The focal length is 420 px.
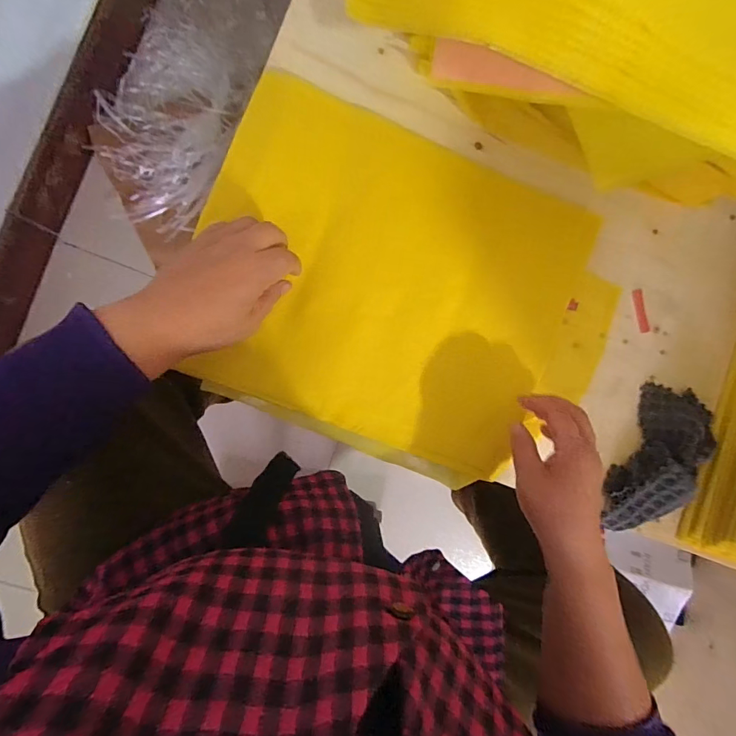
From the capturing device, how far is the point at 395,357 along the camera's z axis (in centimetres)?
40.9

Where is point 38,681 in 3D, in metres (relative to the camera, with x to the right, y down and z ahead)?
(-0.125, 0.119, 0.158)

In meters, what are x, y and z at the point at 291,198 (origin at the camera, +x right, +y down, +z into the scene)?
(-0.071, -0.157, 0.387)

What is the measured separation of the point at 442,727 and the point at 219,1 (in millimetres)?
1057

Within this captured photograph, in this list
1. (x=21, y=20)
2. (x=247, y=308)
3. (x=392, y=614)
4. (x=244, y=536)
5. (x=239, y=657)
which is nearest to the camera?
(x=239, y=657)

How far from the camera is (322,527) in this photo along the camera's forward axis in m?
0.353

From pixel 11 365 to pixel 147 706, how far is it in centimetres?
24.2

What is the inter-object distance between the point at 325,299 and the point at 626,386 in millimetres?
335

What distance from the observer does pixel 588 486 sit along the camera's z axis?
1.089 ft

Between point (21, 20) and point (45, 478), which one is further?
point (21, 20)

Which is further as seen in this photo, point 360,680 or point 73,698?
point 360,680

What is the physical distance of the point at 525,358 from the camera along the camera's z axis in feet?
1.390

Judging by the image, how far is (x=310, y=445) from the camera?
0.809m

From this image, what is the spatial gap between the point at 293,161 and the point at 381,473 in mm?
621

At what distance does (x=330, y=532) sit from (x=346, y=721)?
0.175m

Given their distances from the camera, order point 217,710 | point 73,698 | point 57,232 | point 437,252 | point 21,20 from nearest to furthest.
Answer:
point 73,698
point 217,710
point 437,252
point 21,20
point 57,232

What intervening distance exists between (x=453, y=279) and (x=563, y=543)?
0.249 m

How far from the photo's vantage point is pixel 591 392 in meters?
0.444

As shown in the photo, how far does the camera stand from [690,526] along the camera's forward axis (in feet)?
1.522

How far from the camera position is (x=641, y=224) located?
45.4 centimetres

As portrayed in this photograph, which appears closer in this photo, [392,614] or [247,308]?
[392,614]

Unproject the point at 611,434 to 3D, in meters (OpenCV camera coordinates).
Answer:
(0.261, 0.071, 0.449)

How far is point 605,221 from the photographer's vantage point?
0.445 metres
